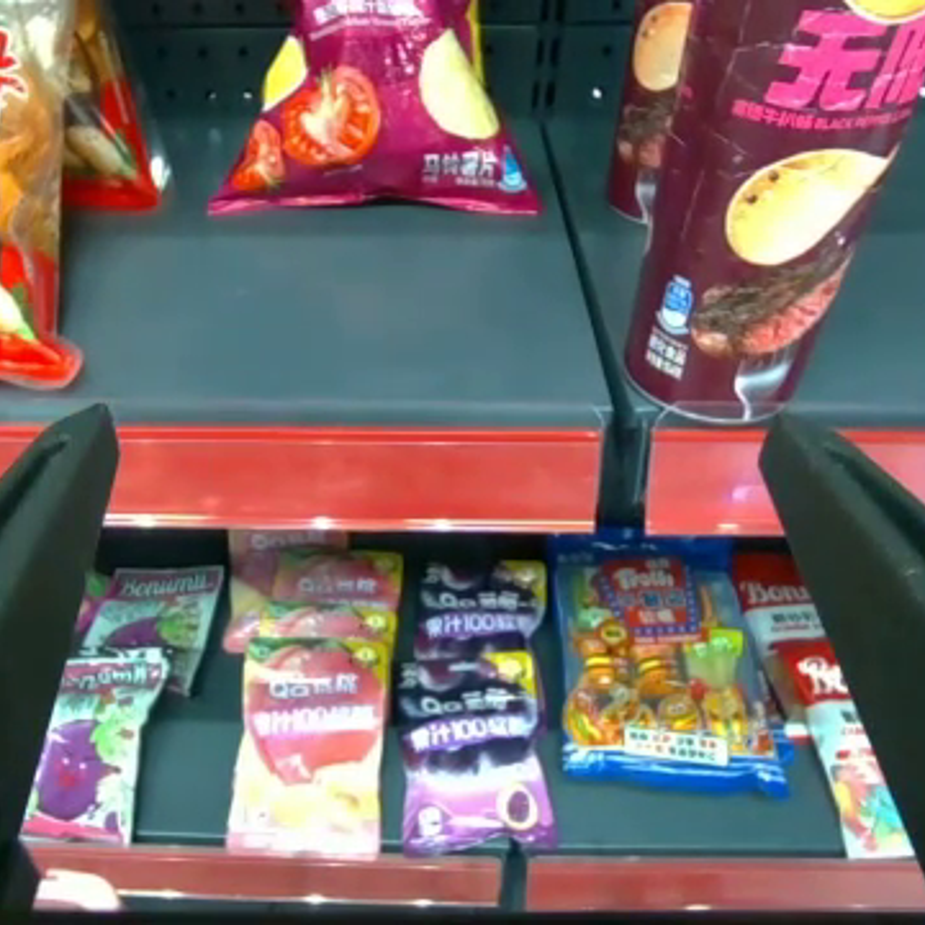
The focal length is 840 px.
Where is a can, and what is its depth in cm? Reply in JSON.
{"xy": [808, 68], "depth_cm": 22.4}
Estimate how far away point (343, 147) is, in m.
0.405
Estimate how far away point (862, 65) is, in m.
0.218
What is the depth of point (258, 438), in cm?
30.4
